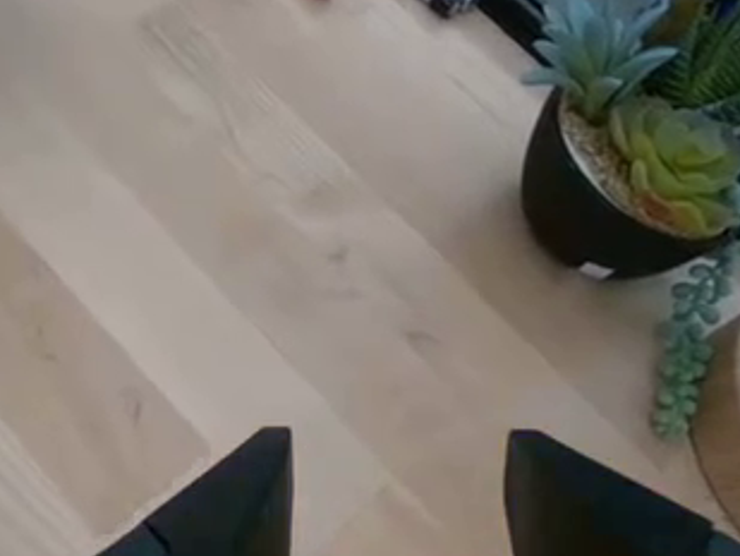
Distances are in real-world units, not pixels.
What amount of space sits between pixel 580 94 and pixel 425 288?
0.102m

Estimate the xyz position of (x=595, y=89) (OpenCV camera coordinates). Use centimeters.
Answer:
(9.0, -7.5, 32.0)

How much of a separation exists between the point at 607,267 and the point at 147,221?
7.86 inches

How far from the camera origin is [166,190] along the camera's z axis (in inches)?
12.58

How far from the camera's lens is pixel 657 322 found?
377mm

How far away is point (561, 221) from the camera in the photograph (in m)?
0.350

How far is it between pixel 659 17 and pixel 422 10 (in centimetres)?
15.6

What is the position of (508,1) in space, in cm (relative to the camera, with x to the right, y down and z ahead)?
(7.8, -15.7, 45.4)

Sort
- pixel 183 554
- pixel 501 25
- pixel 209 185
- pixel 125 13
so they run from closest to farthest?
pixel 183 554
pixel 209 185
pixel 125 13
pixel 501 25

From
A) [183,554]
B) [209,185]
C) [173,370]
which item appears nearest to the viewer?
[183,554]

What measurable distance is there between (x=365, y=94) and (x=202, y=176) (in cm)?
10.4

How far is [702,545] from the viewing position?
0.071m

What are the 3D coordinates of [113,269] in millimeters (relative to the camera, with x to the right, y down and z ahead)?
(-98, -3, 291)

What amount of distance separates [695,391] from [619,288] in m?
0.062

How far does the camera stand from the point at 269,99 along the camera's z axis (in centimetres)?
36.8

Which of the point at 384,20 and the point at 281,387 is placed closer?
the point at 281,387

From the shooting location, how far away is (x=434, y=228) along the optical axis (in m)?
0.360

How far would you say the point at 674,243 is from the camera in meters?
0.325

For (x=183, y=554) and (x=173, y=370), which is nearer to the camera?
(x=183, y=554)

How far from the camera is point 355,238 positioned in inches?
13.41

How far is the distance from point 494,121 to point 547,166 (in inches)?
3.18

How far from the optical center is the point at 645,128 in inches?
12.46

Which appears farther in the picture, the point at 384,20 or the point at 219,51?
the point at 384,20
